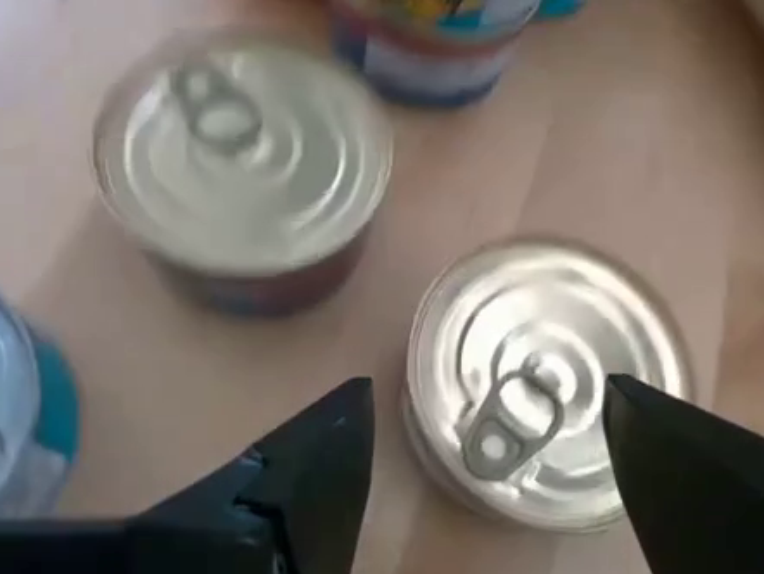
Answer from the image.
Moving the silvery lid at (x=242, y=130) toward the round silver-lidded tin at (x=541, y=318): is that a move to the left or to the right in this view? right
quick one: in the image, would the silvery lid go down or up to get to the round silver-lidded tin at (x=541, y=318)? down
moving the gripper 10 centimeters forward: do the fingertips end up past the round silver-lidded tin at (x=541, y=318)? Yes
